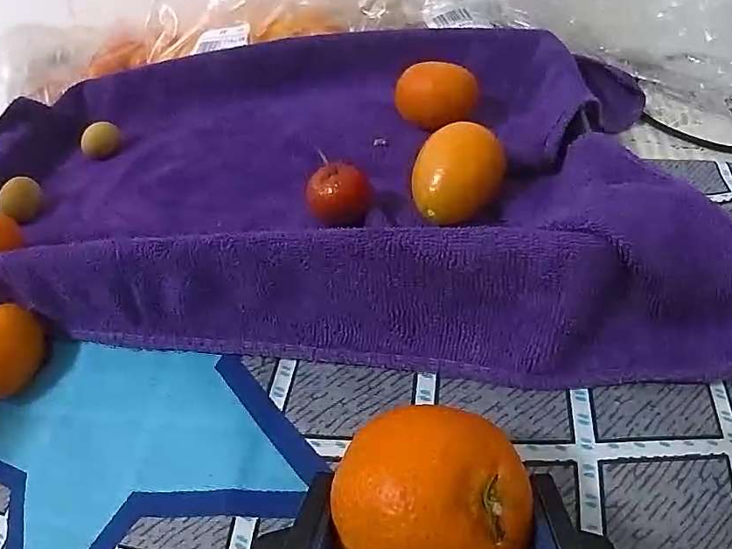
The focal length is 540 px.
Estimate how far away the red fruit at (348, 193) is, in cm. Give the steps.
Physical size ~ 2.4 cm
Edges: (305, 193), (372, 193)
Size in pixels = 372 - 305 = 67 px
Distance = focal length * physical size / size in pixels = 540 * 2.4 / 67 = 19.3 cm
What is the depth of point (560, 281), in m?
0.131
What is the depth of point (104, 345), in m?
0.168
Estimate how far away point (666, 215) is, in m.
0.132
